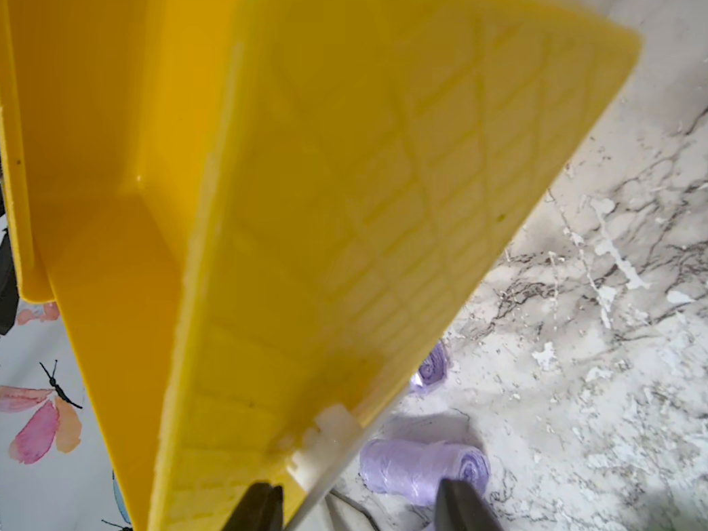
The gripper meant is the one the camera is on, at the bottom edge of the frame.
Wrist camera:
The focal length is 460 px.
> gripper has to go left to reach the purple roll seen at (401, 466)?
nope
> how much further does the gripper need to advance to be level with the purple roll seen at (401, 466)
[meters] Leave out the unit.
0.156
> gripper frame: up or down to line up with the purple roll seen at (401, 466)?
down
